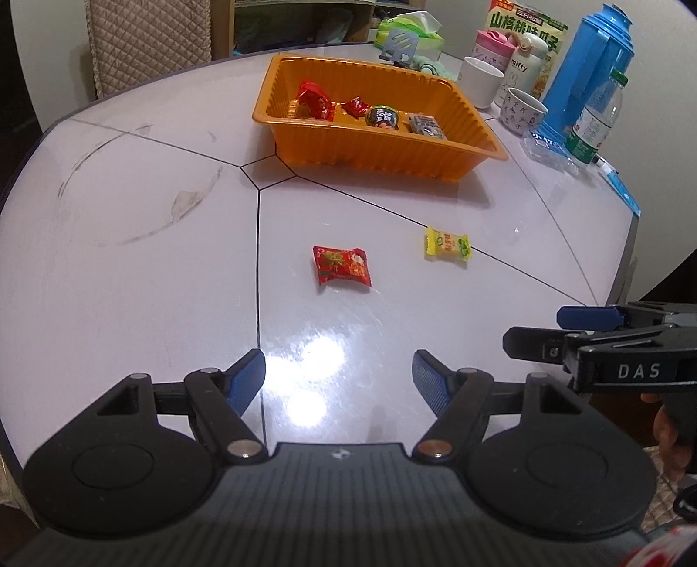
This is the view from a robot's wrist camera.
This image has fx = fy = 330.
- Need to know if the spot at (107, 158) is further from the camera than the spot at (66, 271).
- Yes
- The spot at (246, 11) vs the spot at (521, 259): is the first one nearer the camera?
- No
- need distance the spot at (521, 259) to the spot at (66, 271)
[cm] Answer in a sentence.
- From the spot at (521, 259) to the spot at (66, 271) it is 47 centimetres.
- How far back from the lens is the spot at (461, 37)? [cm] Answer in a sentence.
- Measured from the camera, the spot at (461, 37) is 106 centimetres away.
- camera to the spot at (496, 262) distance pls
[cm] Answer in a sentence.
- From where the picture was taken, the spot at (496, 262) is about 31 centimetres away.
